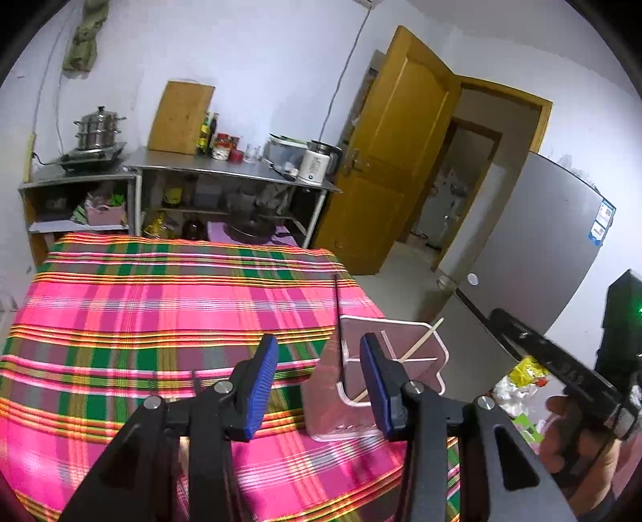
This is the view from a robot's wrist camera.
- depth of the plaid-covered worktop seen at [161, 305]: 34.5 centimeters
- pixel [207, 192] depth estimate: 132.9 centimeters
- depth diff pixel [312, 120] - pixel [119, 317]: 116.3 centimeters
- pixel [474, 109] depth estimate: 207.4 centimeters
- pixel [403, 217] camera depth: 195.2 centimeters
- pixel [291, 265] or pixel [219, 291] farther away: Pixel [291, 265]
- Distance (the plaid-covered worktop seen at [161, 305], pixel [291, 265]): 32.2 centimeters
